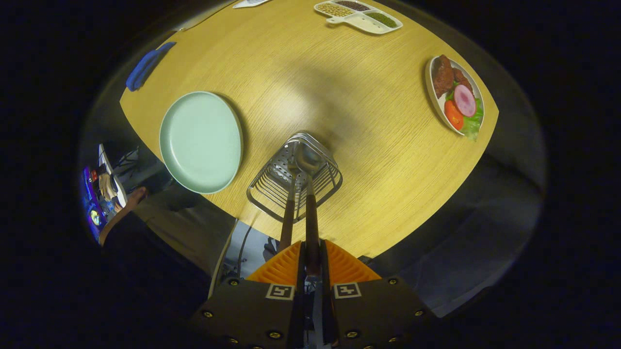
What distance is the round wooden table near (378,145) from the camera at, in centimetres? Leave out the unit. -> 24.6
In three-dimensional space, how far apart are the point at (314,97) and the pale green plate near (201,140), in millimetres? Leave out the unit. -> 224
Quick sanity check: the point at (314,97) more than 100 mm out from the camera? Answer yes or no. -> Yes
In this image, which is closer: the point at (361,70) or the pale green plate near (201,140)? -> point at (361,70)
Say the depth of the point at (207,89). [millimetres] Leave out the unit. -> 199
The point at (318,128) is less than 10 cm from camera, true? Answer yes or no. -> No
